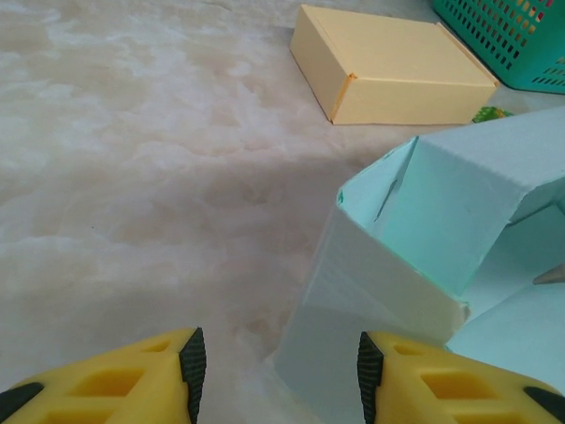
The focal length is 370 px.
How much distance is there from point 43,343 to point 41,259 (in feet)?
0.13

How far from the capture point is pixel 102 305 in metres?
0.16

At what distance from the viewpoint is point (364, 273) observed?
9.4 cm

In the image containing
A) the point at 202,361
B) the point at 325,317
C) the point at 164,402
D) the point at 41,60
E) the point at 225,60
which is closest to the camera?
the point at 164,402

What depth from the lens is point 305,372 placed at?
13.7cm

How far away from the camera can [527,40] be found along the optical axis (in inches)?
15.07

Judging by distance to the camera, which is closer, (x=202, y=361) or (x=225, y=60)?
(x=202, y=361)

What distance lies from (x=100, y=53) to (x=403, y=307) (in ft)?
0.90

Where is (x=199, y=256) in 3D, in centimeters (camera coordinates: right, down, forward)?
(-4.2, 2.3, 18.6)

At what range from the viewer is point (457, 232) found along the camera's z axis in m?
0.11

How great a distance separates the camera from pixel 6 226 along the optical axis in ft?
0.55

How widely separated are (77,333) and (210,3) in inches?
12.69

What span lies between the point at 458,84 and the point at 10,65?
32.1 cm

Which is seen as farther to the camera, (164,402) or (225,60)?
(225,60)

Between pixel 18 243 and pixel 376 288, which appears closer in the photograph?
pixel 376 288

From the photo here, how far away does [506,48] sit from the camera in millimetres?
407

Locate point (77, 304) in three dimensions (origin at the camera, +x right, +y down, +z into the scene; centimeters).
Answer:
(-8.9, 4.0, 15.7)

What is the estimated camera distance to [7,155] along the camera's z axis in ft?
0.63

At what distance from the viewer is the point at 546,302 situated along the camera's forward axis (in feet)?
0.74

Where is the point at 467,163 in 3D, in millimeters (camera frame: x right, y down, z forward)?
(53, -14, 107)

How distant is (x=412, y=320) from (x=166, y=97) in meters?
0.23

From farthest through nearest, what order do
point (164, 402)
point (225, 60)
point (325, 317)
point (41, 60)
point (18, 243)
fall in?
point (225, 60) → point (41, 60) → point (18, 243) → point (325, 317) → point (164, 402)

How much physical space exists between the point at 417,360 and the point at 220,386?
0.345 feet
